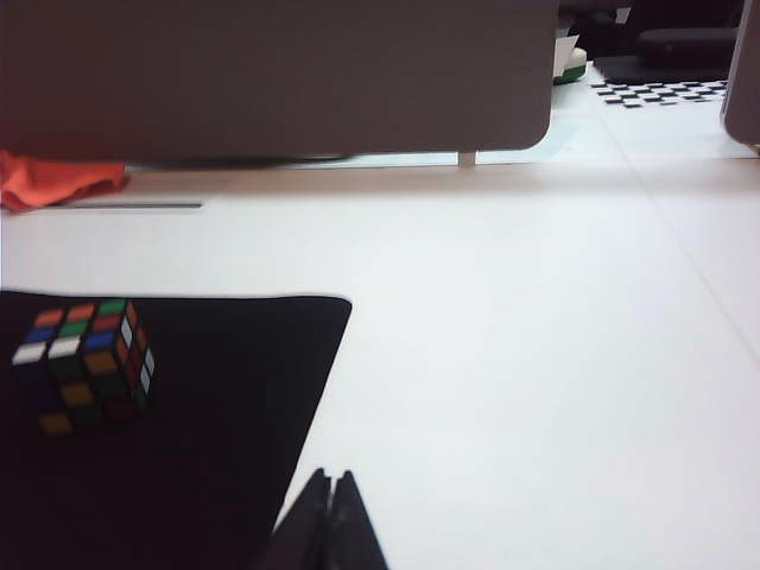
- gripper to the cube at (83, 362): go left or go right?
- For the cube at (83, 362), it's left.
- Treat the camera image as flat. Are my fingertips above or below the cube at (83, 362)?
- In the camera image, the fingertips are below the cube at (83, 362).
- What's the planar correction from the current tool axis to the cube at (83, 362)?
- Move 17 cm to the left and 12 cm down.
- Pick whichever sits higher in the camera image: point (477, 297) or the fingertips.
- In the camera image, point (477, 297) appears higher than the fingertips.
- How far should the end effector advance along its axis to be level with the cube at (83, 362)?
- 18 cm.
